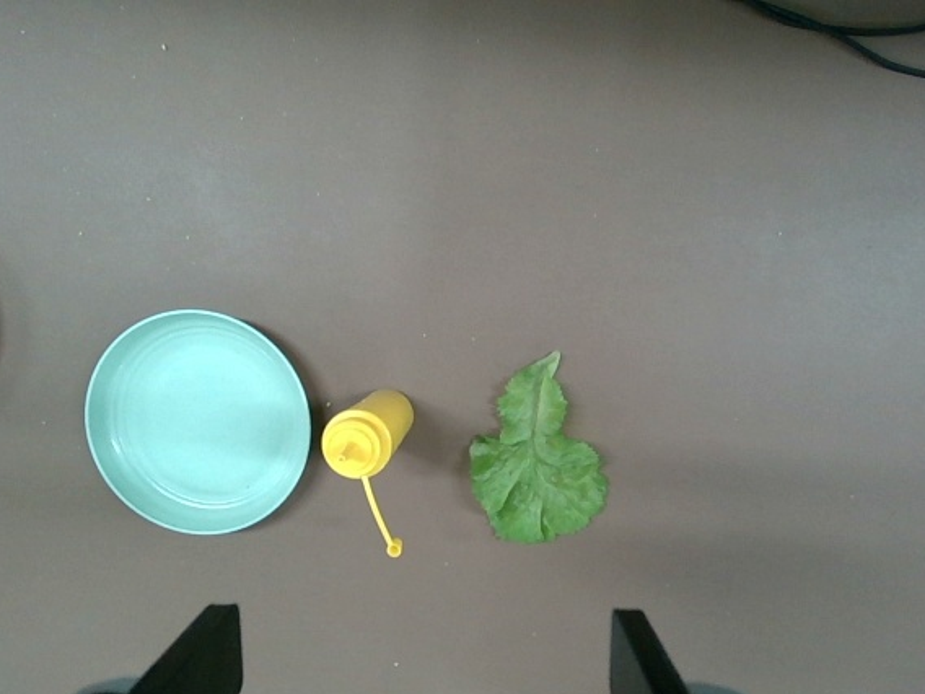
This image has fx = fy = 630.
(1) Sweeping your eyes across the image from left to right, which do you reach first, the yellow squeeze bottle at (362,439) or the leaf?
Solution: the yellow squeeze bottle
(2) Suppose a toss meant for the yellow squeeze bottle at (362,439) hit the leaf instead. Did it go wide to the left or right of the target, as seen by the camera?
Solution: right
